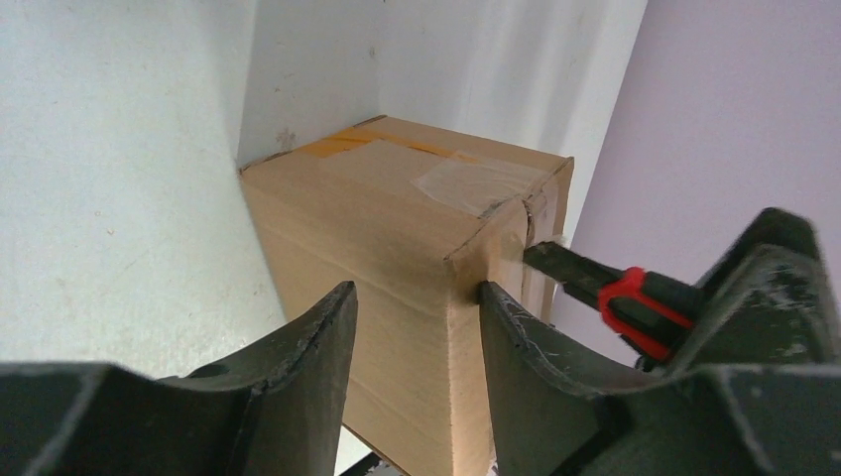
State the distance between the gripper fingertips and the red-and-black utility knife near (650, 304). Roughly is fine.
Approx. 8 cm
